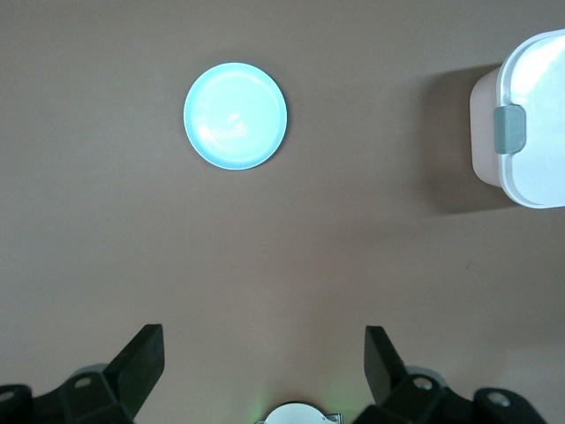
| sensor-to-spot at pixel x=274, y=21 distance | 0.593m |
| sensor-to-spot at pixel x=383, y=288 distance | 0.681m |
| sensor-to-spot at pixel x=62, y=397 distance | 0.099m |
